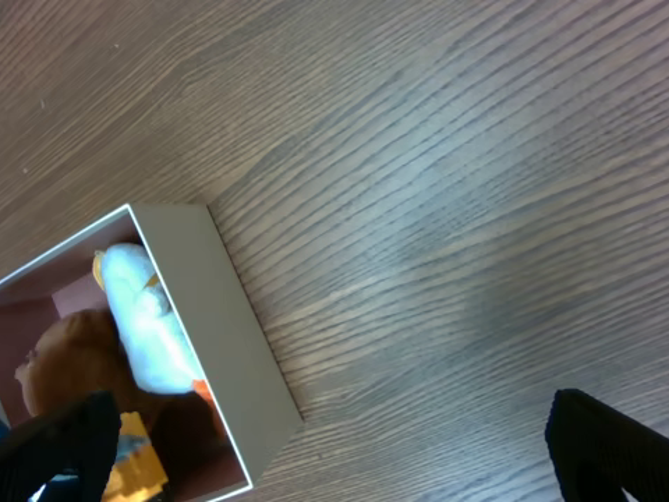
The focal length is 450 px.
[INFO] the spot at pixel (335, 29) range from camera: 32.8 centimeters.
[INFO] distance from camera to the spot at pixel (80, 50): 39.1 centimeters.
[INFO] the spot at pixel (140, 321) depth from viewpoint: 31.6 centimeters.
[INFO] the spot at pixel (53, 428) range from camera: 7.5 centimeters.
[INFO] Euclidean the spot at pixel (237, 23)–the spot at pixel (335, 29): 8.0 centimeters.
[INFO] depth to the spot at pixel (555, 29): 28.9 centimeters.
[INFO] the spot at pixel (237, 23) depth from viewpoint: 34.8 centimeters.
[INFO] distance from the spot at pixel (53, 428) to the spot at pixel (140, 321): 25.9 centimeters.
